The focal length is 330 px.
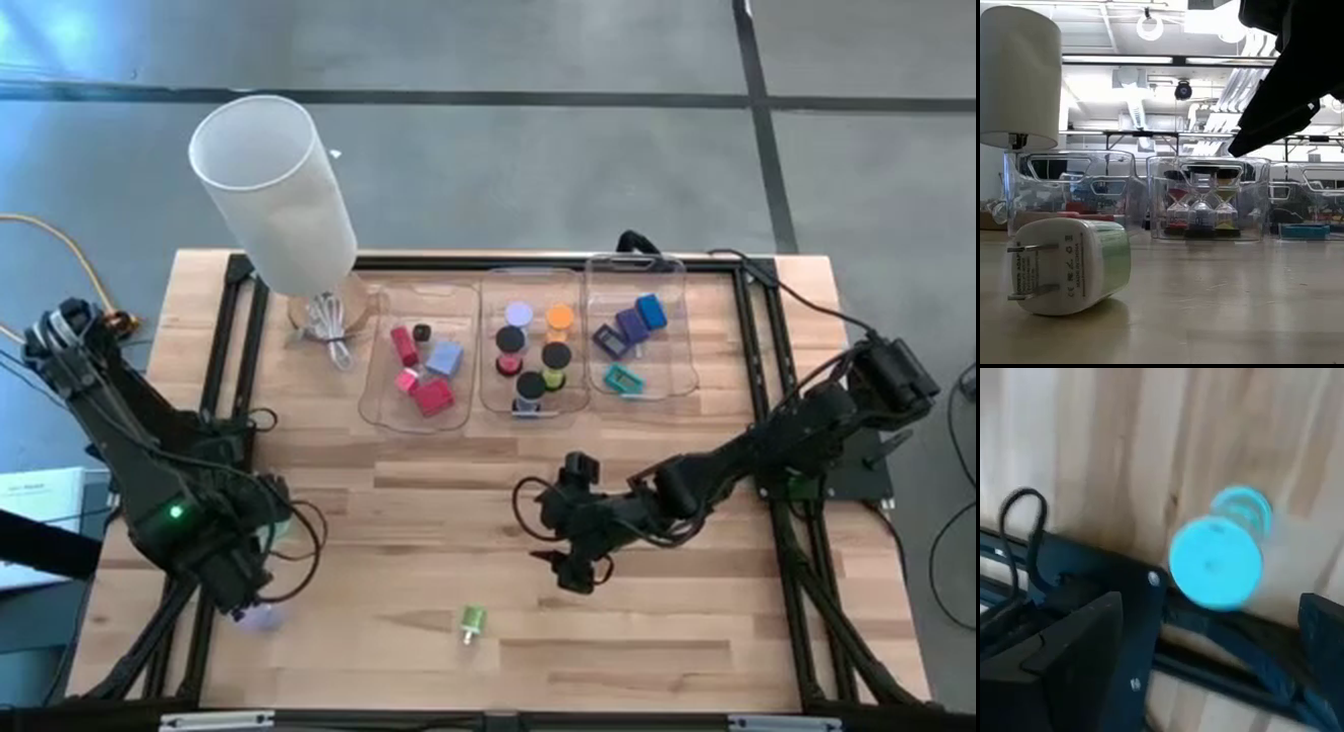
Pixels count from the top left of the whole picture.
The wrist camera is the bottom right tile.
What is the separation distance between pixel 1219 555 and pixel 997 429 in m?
0.241

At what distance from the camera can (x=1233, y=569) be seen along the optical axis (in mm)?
147

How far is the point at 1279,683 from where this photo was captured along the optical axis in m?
0.202

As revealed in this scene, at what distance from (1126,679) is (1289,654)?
146mm

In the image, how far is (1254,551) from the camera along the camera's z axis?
141 millimetres

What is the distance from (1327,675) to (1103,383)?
236 millimetres

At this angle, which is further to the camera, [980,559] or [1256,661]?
[980,559]

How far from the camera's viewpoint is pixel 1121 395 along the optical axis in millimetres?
239

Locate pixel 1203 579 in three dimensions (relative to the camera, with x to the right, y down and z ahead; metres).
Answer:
(0.020, 0.014, 0.153)

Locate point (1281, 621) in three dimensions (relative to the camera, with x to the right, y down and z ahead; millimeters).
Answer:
(94, 56, 251)

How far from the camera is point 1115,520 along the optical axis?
0.899ft

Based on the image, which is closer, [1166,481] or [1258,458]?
[1258,458]

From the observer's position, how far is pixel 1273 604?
24.9cm

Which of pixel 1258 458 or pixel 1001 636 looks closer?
pixel 1001 636

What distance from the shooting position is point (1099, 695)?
3.37 inches

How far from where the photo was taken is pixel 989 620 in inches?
7.62

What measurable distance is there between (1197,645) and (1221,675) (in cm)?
3.1

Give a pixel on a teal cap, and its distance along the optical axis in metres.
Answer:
[1218, 562], 0.148 metres
